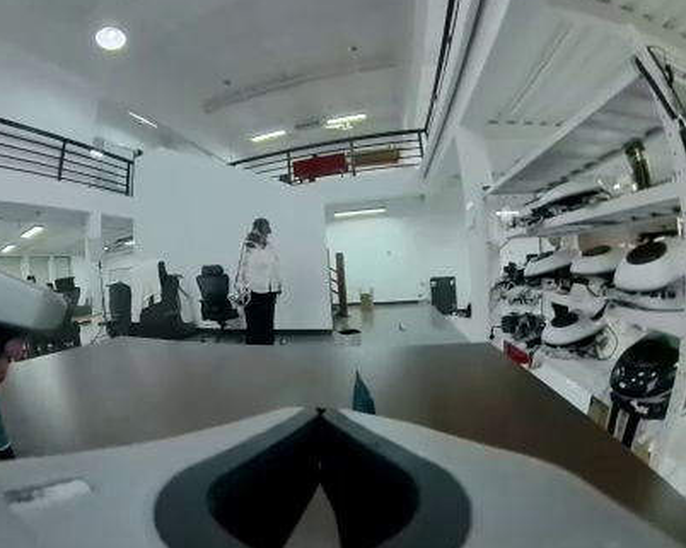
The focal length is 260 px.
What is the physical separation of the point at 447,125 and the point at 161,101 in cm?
666.7

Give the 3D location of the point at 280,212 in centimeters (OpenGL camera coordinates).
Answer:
(-93.9, 94.1, -380.0)

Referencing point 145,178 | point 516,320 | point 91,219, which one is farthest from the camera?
point 145,178

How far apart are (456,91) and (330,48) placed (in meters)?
4.447

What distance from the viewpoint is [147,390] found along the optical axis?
363mm

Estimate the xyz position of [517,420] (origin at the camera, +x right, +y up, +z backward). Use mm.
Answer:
(215, -175, -256)

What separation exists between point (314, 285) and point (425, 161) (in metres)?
2.780

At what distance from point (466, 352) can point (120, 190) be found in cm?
650.8

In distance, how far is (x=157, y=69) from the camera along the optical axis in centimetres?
403.4

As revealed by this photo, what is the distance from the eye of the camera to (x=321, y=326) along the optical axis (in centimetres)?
372.2

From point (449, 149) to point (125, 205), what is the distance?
5736 millimetres

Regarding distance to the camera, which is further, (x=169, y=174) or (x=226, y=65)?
(x=226, y=65)

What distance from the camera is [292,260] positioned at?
377.6cm

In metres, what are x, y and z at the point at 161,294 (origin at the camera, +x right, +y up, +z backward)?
(-1.619, -0.173, -1.985)

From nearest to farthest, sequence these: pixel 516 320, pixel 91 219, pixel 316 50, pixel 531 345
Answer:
pixel 531 345 < pixel 516 320 < pixel 91 219 < pixel 316 50

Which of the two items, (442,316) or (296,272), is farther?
(442,316)

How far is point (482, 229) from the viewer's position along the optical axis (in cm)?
232.4

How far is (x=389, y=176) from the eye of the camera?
16.242 ft

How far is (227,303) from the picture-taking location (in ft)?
12.417

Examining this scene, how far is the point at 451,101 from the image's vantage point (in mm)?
2375

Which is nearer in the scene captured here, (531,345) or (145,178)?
(531,345)

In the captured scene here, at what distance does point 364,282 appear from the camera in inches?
232.69

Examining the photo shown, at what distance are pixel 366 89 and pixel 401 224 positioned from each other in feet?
13.311
